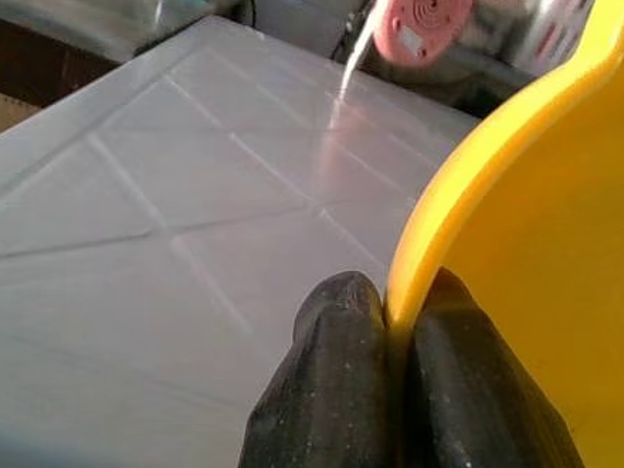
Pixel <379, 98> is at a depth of 71.9 cm.
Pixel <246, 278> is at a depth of 26.0 cm.
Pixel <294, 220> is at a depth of 33.2 cm.
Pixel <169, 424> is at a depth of 17.4 cm.
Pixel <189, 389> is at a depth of 18.9 cm.
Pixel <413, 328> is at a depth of 7.6 cm.
